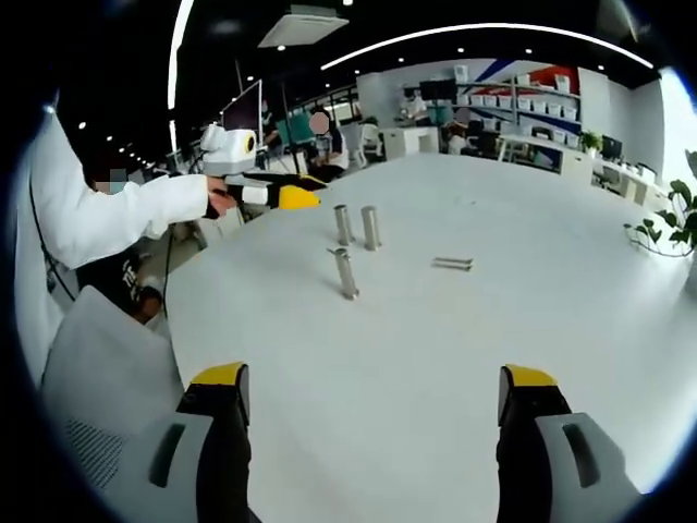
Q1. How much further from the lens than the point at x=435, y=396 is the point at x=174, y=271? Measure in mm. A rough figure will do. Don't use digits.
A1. Two hundred sixty-seven millimetres

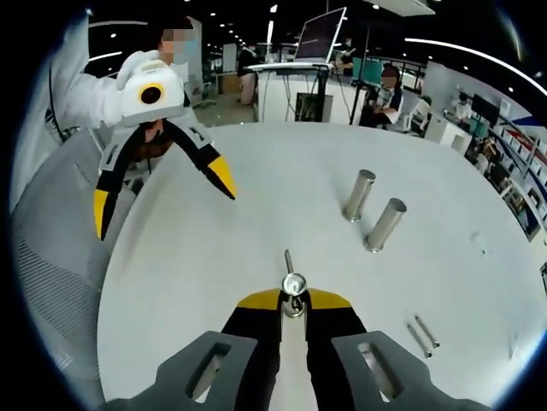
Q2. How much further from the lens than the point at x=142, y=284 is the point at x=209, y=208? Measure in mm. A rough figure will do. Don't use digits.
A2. Eighty-three millimetres

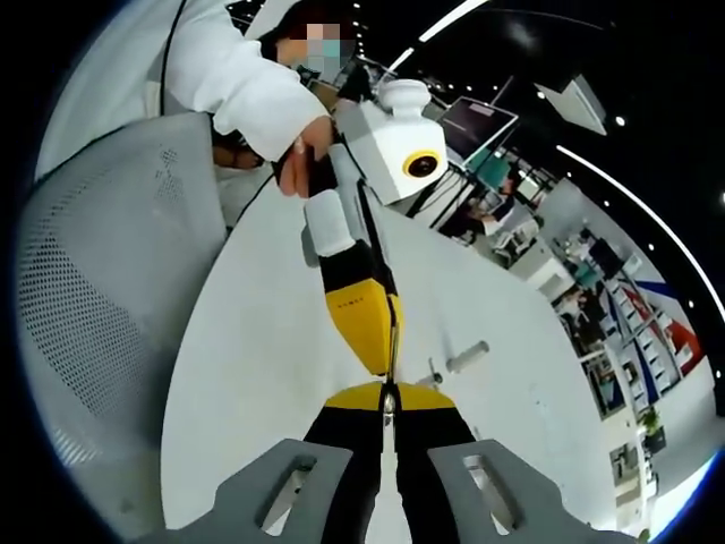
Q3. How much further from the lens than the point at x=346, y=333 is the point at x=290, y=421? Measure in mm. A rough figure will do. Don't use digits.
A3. Sixty millimetres

